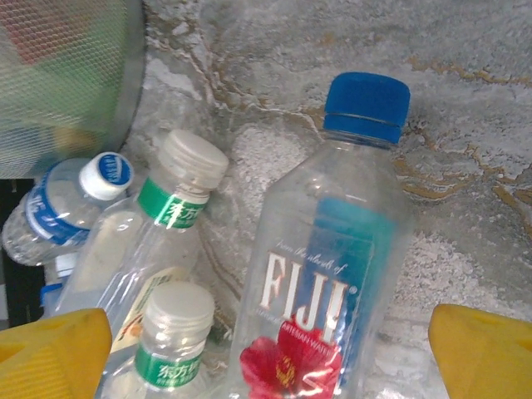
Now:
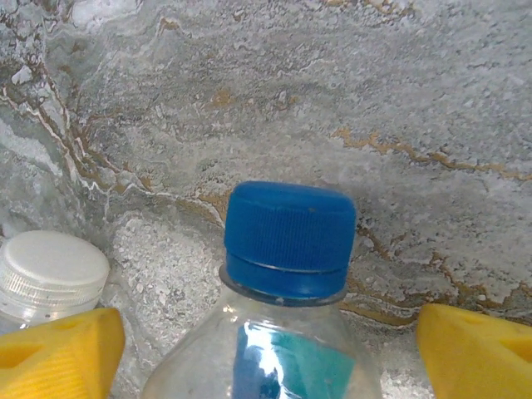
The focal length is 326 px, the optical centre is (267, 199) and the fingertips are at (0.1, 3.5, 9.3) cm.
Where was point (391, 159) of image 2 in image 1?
[445, 77]
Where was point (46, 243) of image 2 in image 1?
[192, 138]
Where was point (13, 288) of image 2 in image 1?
[176, 156]
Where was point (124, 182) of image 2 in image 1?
[246, 102]
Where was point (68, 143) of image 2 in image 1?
[208, 76]
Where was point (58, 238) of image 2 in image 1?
[198, 137]
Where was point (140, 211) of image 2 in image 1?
[256, 123]
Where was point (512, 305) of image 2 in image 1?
[522, 180]
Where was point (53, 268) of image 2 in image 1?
[199, 149]
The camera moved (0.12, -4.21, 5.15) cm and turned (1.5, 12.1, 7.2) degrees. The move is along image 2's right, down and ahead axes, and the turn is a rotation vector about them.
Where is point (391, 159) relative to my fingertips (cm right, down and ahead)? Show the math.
Match in image 1: (445, 77)
Lens distortion: small
Without the rotation = (445, 77) rotated by (-1.5, -12.1, -7.2) degrees = (349, 81)
Disparity in y = 81 - 159 = -78 px
Pixels from centre = 81 - 199 = -118 px
Depth = (focal length * move down - pixels from centre * move ahead) / disparity = (326 * (-4.21) - (-118) * 5.15) / (-78) = (-1372.46 - (-607.7)) / (-78) = -764.76 / (-78) = 9.8 cm
Right of the camera = (x - centre x) * depth / focal length = (391 - 267) * 9.8 / 326 = 3.7 cm
Down from the camera = (y - centre y) * depth / focal length = (159 - 199) * 9.8 / 326 = -1.2 cm
From the fingertips = (right, down, depth) - fingertips = (3.7, -1.2, 9.8) - (0.1, 3.5, 9.3) = (3.6, -4.7, 0.5) cm
Between the fingers? no
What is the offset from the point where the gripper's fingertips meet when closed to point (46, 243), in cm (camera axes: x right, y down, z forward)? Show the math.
Match in image 1: (192, 138)
Lens distortion: small
Without the rotation = (192, 138) rotated by (-1.5, -12.1, -7.2) degrees = (108, 158)
Disparity in y = 158 - 243 = -85 px
Pixels from centre = 158 - 199 = -41 px
Depth = (focal length * move down - pixels from centre * move ahead) / disparity = (326 * (-4.21) - (-41) * 5.15) / (-85) = (-1372.46 - (-211.15)) / (-85) = -1161.31 / (-85) = 13.7 cm
Right of the camera = (x - centre x) * depth / focal length = (46 - 267) * 13.7 / 326 = -9.3 cm
Down from the camera = (y - centre y) * depth / focal length = (243 - 199) * 13.7 / 326 = 1.8 cm
From the fingertips = (right, down, depth) - fingertips = (-9.3, 1.8, 13.7) - (0.1, 3.5, 9.3) = (-9.4, -1.7, 4.4) cm
Between the fingers? no
